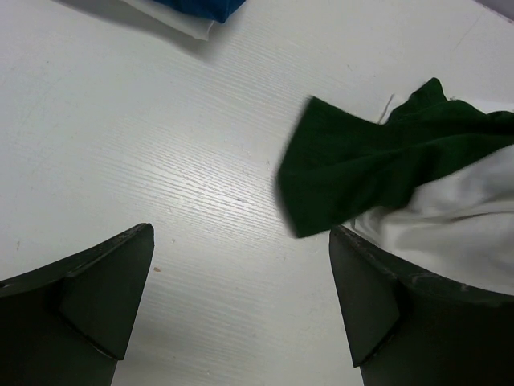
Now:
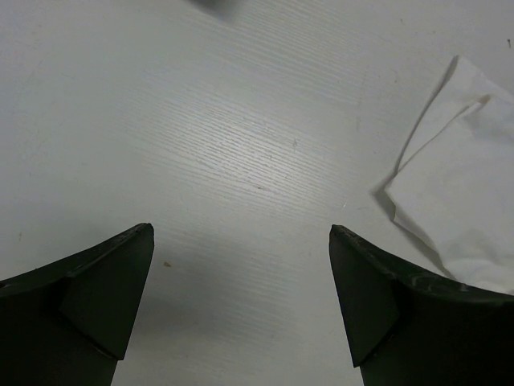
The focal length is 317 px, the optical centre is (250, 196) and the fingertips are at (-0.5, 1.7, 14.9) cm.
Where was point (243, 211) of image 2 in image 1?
[225, 221]
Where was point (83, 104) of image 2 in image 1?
[83, 127]
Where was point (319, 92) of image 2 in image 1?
[286, 120]
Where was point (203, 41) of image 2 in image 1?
[188, 78]
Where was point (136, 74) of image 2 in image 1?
[131, 103]
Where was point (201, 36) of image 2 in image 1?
[187, 74]
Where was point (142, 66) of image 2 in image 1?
[136, 97]
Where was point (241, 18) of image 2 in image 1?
[219, 61]
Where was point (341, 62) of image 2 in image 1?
[303, 97]
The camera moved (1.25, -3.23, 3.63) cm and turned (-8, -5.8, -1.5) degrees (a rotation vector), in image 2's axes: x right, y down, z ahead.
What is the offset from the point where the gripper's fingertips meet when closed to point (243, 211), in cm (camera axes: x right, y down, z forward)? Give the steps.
Match in image 1: (225, 221)
Lens distortion: small
With the camera's turn undone = (225, 221) rotated by (8, 5.8, 1.5) degrees = (257, 176)
Parallax in y = 176 − 211 = -35 px
Pixels from centre = 176 − 196 = -20 px
Depth = (focal length × move down − pixels from centre × move ahead) ÷ parallax = (317 × (-3.23) − (-20) × 3.63) ÷ (-35) = (-1023.91 − (-72.6)) ÷ (-35) = -951.31 ÷ (-35) = 27.2 cm
Right of the camera = (x − centre x) × depth ÷ focal length = (243 − 250) × 27.2 ÷ 317 = -0.6 cm
Down from the camera = (y − centre y) × depth ÷ focal length = (211 − 196) × 27.2 ÷ 317 = 1.3 cm
From the fingertips = (right, down, depth) − fingertips = (-0.6, 1.3, 27.2) − (-0.5, 1.7, 14.9) = (-0.1, -0.4, 12.3) cm
Is that point where the fingertips would close? no
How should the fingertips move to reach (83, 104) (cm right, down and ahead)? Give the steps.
Match in image 1: (83, 127)
Lens distortion: small
With the camera's turn undone = (83, 127) rotated by (8, 5.8, 1.5) degrees = (119, 79)
Parallax in x = 119 − 83 = 36 px
Pixels from centre = 119 − 250 = -131 px
Depth = (focal length × move right − pixels from centre × move ahead) ÷ parallax = (317 × 1.25 − (-131) × 3.63) ÷ 36 = (396.25 − (-475.53)) ÷ 36 = 871.78 ÷ 36 = 24.2 cm
Right of the camera ≈ -12.9 cm
Down from the camera ≈ -7.1 cm
From the fingertips = (right, down, depth) − fingertips = (-12.9, -7.1, 24.2) − (-0.5, 1.7, 14.9) = (-12.4, -8.8, 9.3) cm
Is that point where the fingertips would close? no
